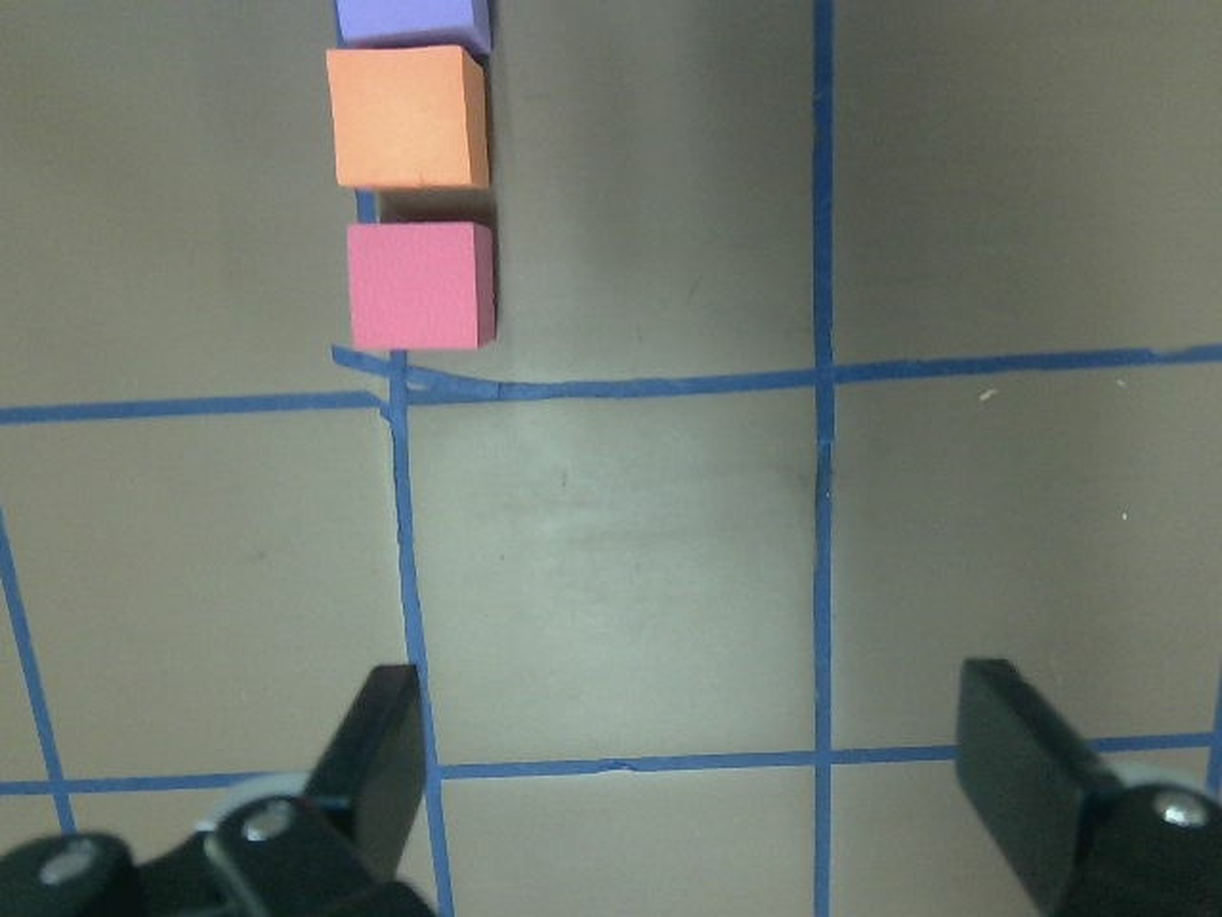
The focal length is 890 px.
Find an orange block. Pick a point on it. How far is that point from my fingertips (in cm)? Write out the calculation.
Where the fingertips would meet: pixel (690, 672), depth ≈ 15.9 cm
Orange block: pixel (409, 115), depth ≈ 40.0 cm
Ahead = object depth - fingertip depth = 40.0 - 15.9 = 24.1 cm
Right of the fingertips ≈ -10.9 cm
Down from the fingertips ≈ -19.1 cm
Total distance = √(ahead² + right² + down²) = √(24.1² + (-10.9)² + (-19.1)²) = 32.6 cm
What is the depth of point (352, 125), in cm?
40.1
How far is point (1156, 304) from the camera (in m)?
0.475
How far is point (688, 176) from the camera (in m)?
0.460
